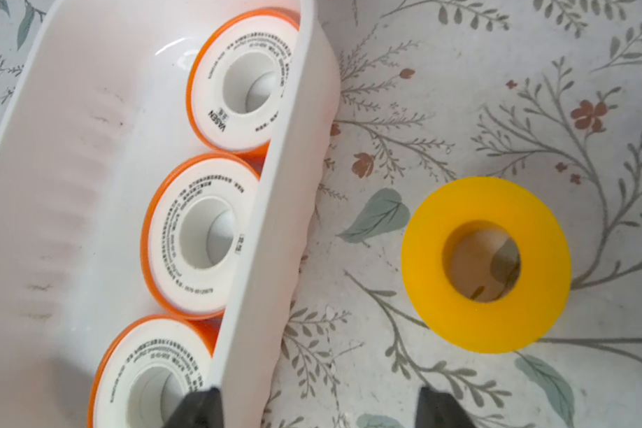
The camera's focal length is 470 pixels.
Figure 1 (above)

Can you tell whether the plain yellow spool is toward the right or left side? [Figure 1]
right

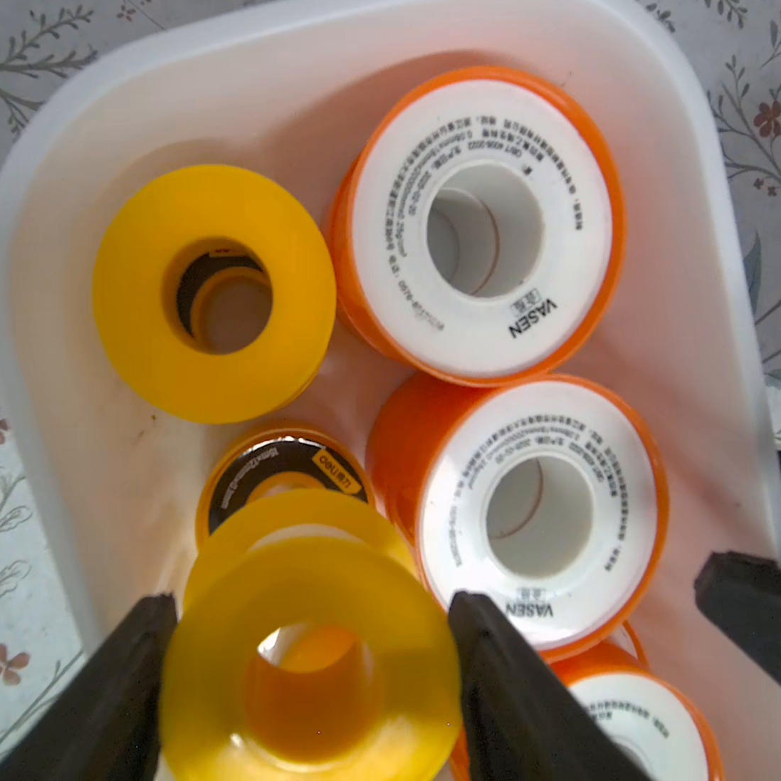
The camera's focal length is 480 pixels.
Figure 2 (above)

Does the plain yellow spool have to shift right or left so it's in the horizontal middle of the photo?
right

